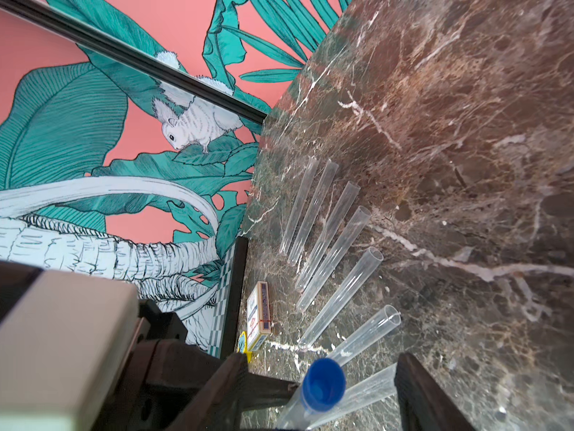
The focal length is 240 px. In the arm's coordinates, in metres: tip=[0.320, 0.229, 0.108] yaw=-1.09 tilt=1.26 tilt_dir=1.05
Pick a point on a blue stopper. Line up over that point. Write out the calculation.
Blue stopper: pixel (324, 383)
Going straight down, the gripper lands at: (463, 358)
Offset right in the picture: about -0.007 m
Offset up in the picture: about -0.009 m
Picture right, in the arm's axes = (cos(yaw), sin(yaw)) = (cos(-1.09), sin(-1.09)) = (0.462, -0.887)
Picture up, in the arm's axes = (-sin(yaw), cos(yaw)) = (0.887, 0.462)
Move = offset right * picture right + offset up * picture up = -0.007 * (0.462, -0.887) + (-0.009) * (0.887, 0.462) = (-0.011, 0.002) m
Goal = tip + move = (0.320, 0.229) + (-0.011, 0.002) = (0.309, 0.231) m
Distance to move = sqrt((-0.011)^2 + 0.002^2) = 0.011 m
Lined up to begin with (within 0.02 m)? 0.011 < 0.02, so yes
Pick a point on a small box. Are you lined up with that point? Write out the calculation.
Small box: pixel (259, 324)
Going straight down, the gripper lands at: (463, 358)
Offset right in the picture: about -0.299 m
Offset up in the picture: about 0.037 m
Picture right, in the arm's axes = (cos(yaw), sin(yaw)) = (cos(-1.09), sin(-1.09)) = (0.462, -0.887)
Picture up, in the arm's axes = (-sin(yaw), cos(yaw)) = (0.887, 0.462)
Move = offset right * picture right + offset up * picture up = -0.299 * (0.462, -0.887) + 0.037 * (0.887, 0.462) = (-0.105, 0.282) m
Goal = tip + move = (0.320, 0.229) + (-0.105, 0.282) = (0.215, 0.511) m
Distance to move = sqrt((-0.105)^2 + 0.282^2) = 0.301 m
Lined up (within 0.02 m)? 0.301 >= 0.02, so no
